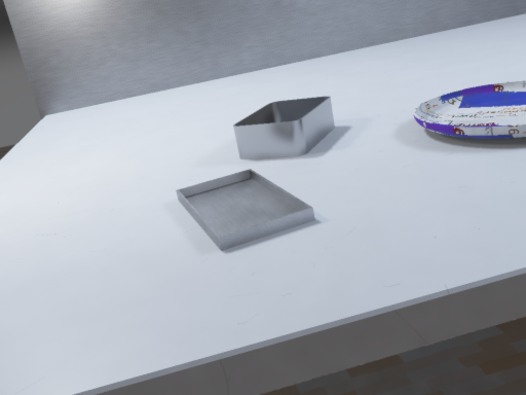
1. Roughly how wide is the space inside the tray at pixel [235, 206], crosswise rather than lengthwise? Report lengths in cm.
6.8
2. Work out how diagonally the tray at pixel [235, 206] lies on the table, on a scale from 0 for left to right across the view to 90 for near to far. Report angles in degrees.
69
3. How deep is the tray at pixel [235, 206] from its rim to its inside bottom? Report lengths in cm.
0.8
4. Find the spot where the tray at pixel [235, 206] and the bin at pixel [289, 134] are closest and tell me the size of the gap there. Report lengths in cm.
6.3
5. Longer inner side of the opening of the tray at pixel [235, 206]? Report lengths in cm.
13.1
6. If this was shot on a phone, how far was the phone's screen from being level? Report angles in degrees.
71
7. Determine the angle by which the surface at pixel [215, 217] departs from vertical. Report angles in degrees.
90
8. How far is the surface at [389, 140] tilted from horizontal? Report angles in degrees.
0
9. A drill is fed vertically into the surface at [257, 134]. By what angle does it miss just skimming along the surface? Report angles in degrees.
0
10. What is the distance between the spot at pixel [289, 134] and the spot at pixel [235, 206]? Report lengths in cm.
13.6
